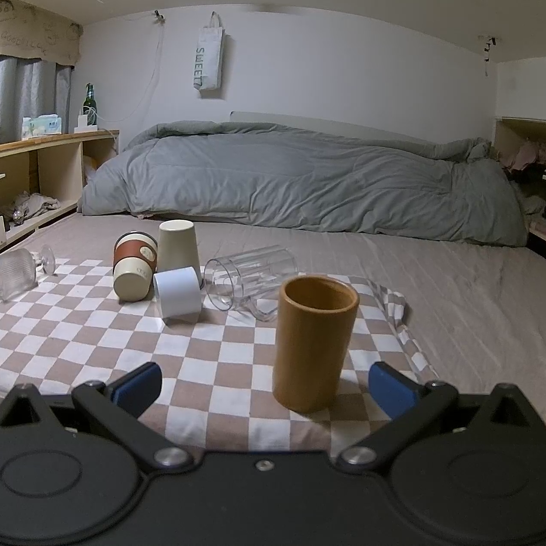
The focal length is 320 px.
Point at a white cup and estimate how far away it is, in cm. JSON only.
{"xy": [178, 251], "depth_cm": 46.9}
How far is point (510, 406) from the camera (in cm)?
6.9
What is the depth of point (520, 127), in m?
1.135
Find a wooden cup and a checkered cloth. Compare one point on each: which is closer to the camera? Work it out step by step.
Wooden cup: at (300, 352), depth ~ 26.8 cm
Checkered cloth: at (66, 333), depth ~ 36.9 cm
Comparison: 26.8 < 36.9
Closer to the camera: wooden cup
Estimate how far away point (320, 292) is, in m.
0.303
